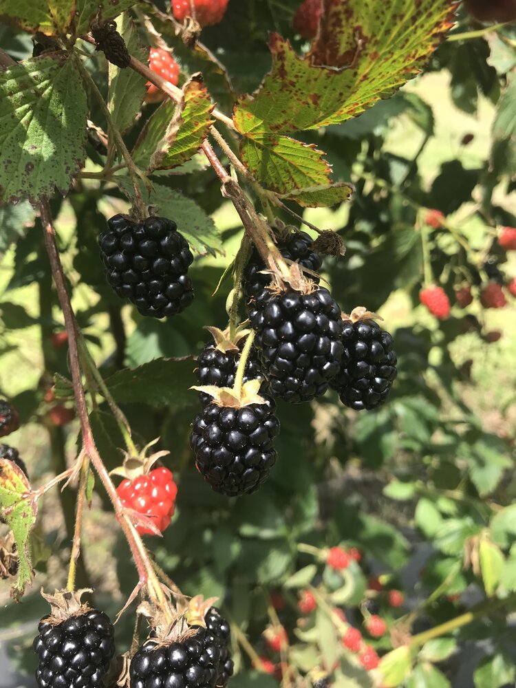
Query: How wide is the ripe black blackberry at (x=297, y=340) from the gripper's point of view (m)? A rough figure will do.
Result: 0.02 meters
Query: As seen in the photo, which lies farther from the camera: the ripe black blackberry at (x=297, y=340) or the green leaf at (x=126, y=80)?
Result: the green leaf
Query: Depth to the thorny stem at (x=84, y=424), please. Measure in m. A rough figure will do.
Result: 0.23 meters
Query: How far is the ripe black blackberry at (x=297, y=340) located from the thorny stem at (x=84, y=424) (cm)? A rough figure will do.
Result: 7 centimeters
